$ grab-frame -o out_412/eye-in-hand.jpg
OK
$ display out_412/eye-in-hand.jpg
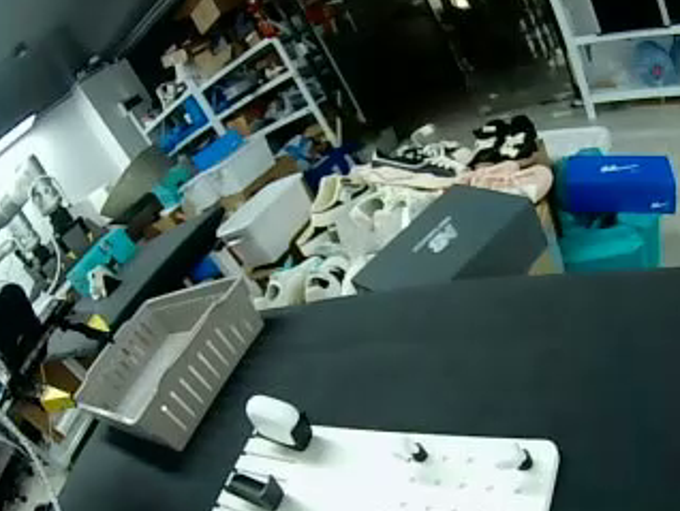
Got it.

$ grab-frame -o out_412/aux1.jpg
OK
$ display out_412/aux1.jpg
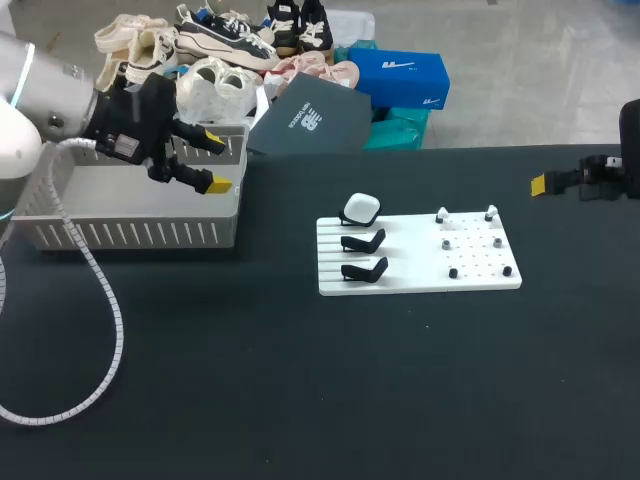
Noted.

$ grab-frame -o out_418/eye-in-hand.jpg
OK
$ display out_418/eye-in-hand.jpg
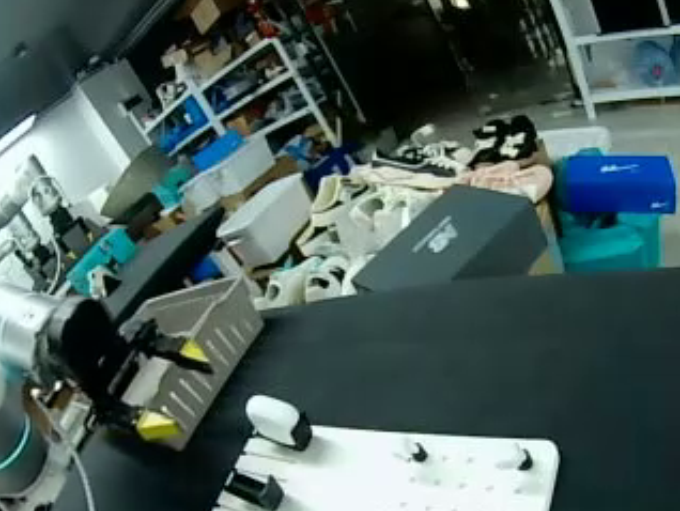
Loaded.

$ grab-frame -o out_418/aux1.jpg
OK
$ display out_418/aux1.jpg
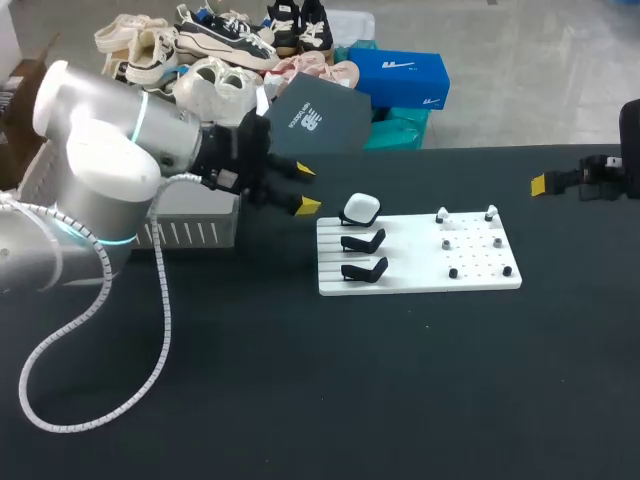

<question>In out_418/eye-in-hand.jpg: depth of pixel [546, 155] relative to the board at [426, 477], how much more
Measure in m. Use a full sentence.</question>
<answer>Pixel [546, 155] sits deeper in the scene than the board at [426, 477], by 0.95 metres.</answer>
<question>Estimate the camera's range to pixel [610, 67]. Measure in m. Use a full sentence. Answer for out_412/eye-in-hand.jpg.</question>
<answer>From the lens, pixel [610, 67] is about 2.49 metres away.</answer>
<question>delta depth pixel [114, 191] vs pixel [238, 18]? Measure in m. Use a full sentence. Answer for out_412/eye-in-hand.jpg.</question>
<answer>Pixel [114, 191] is farther from the camera than pixel [238, 18] by 0.73 metres.</answer>
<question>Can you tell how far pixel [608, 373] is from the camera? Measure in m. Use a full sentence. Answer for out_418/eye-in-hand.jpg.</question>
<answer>Measured from the camera, pixel [608, 373] is 0.28 metres away.</answer>
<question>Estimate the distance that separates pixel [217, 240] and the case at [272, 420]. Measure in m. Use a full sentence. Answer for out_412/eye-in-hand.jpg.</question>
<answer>In the real scene, pixel [217, 240] and the case at [272, 420] are separated by 1.44 metres, point to point.</answer>
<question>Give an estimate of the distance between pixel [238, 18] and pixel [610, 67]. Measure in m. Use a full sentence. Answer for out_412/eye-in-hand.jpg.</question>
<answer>The distance from pixel [238, 18] to pixel [610, 67] is 2.82 metres.</answer>
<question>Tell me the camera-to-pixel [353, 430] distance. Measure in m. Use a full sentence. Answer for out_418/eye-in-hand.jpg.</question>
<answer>The depth of pixel [353, 430] is 0.36 metres.</answer>
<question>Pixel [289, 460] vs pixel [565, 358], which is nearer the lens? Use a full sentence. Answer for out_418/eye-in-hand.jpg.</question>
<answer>Of pixel [565, 358] and pixel [289, 460], the one nearer the lens is pixel [565, 358].</answer>
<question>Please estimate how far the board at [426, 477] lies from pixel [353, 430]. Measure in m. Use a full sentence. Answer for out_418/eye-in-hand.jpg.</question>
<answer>The board at [426, 477] and pixel [353, 430] are 0.09 metres apart.</answer>
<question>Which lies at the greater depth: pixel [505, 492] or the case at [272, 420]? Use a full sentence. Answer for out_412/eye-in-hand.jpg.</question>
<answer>In terms of distance to the camera, between pixel [505, 492] and the case at [272, 420] the larger belongs to the case at [272, 420].</answer>
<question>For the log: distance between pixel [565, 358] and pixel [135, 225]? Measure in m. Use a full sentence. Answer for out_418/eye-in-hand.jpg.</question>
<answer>The vector from pixel [565, 358] to pixel [135, 225] has a length of 4.01 metres.</answer>
